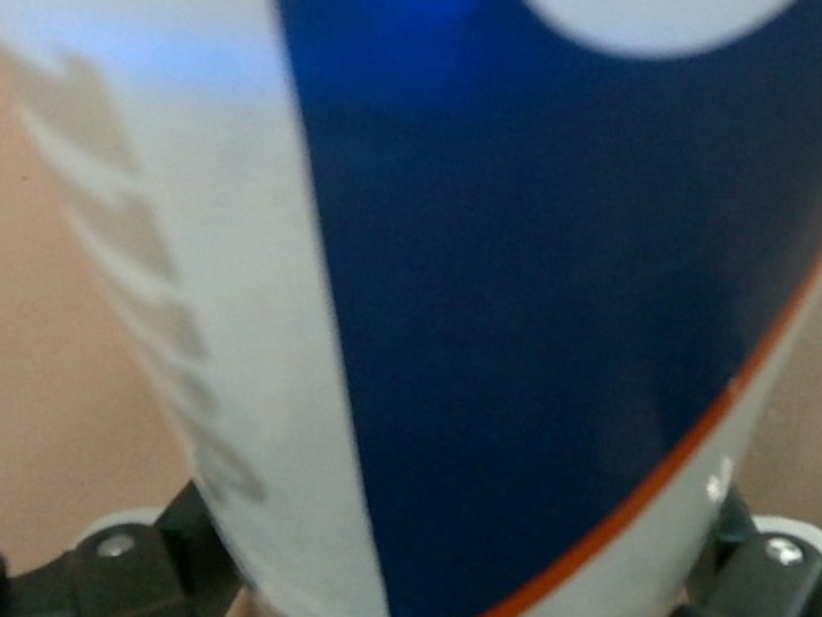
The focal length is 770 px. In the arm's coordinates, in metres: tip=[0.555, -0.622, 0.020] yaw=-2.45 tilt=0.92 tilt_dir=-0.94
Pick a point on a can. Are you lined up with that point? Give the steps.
Can: pixel (538, 149)
Going straight down, the gripper lands at: (471, 531)
Gap right in the picture ≈ 0.005 m
Gap up in the picture ≈ -0.021 m (as if seen from straight overhead; perspective puts the point's pixel above the landing spot)
Picture right, in the arm's axes = (cos(yaw), sin(yaw)) = (cos(-2.45), sin(-2.45)) = (-0.770, -0.638)
Picture up, in the arm's axes = (-sin(yaw), cos(yaw)) = (0.638, -0.770)
Move = gap right * picture right + gap up * picture up = 0.005 * (-0.770, -0.638) + (-0.021) * (0.638, -0.770) = (-0.017, 0.013) m
Goal = tip + move = (0.555, -0.622) + (-0.017, 0.013) = (0.538, -0.609) m
Length of the move = sqrt((-0.017)^2 + 0.013^2) = 0.021 m
Lined up (within 0.02 m)? 0.021 >= 0.02, so no
